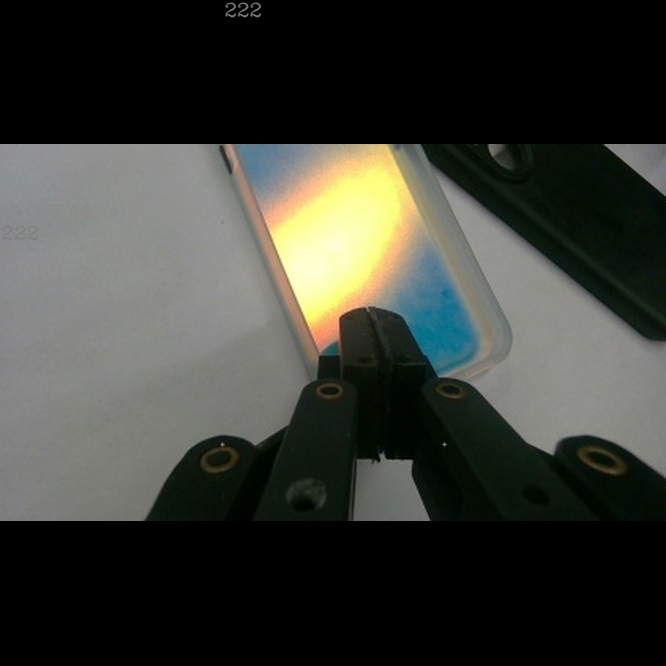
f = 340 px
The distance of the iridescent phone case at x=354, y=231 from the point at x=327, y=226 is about 1.0 centimeters.
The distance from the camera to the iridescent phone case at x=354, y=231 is 12.6 centimeters.
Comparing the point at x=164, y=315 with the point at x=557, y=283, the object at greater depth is the point at x=557, y=283.
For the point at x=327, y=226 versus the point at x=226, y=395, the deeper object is the point at x=327, y=226.
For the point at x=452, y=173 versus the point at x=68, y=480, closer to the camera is the point at x=68, y=480.
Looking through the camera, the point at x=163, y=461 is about 9.1 centimeters away.
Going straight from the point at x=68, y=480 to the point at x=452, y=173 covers 16.7 centimeters.
